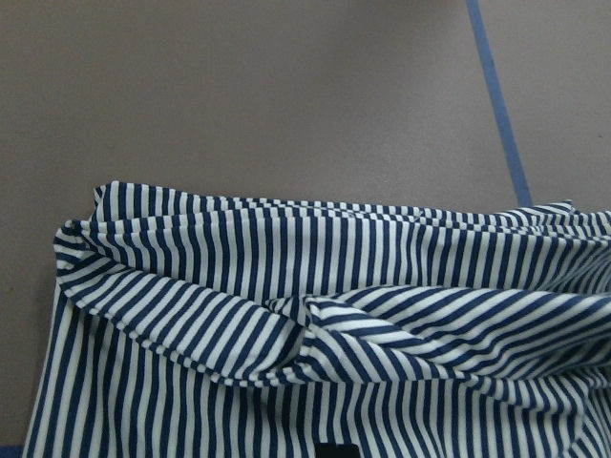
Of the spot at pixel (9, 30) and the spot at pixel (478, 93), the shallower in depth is the spot at pixel (9, 30).
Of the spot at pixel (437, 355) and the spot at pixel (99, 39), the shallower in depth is the spot at pixel (437, 355).
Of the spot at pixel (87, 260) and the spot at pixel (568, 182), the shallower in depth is the spot at pixel (87, 260).
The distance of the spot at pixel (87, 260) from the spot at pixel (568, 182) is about 274 millimeters.
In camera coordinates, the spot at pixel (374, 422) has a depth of 194 millimeters.
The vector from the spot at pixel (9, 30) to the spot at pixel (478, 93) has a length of 286 millimeters.
